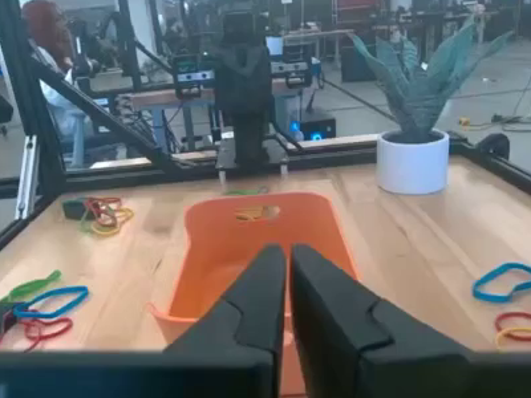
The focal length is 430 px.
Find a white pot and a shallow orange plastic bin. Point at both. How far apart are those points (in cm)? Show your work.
White pot: pixel (410, 162), depth ≈ 58.7 cm
Shallow orange plastic bin: pixel (234, 224), depth ≈ 45.0 cm
Gap in the image plane ≈ 24.9 cm
Depth gap = 58.7 - 45.0 = 13.7 cm
Straight-line distance = √(gap in the image plane² + depth gap²) = √(24.9² + 13.7²) = 28.4 cm
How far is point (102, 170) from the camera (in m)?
0.807
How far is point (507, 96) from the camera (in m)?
3.724
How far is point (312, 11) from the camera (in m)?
3.523
